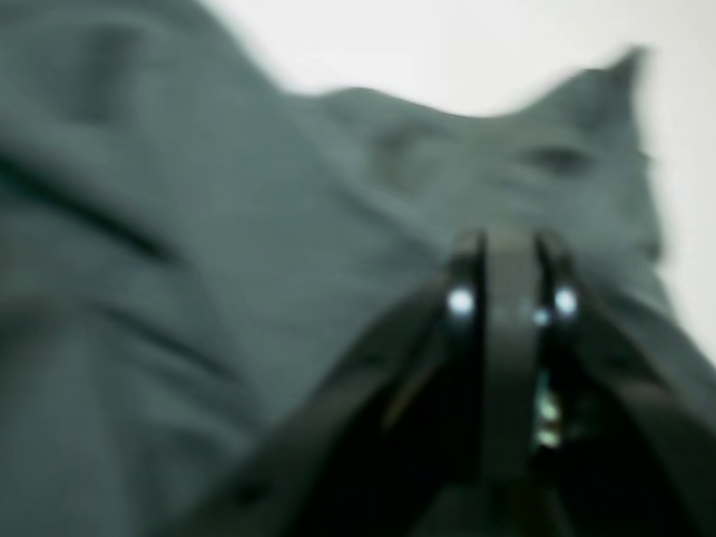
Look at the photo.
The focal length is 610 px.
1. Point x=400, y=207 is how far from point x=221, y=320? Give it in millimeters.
55 mm
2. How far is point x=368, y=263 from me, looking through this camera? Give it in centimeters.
15.7 cm
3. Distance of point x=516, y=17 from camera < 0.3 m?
yes
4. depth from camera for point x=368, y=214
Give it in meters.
0.161 m
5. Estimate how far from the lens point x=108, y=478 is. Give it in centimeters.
12.7 cm
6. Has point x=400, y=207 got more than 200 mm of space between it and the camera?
no
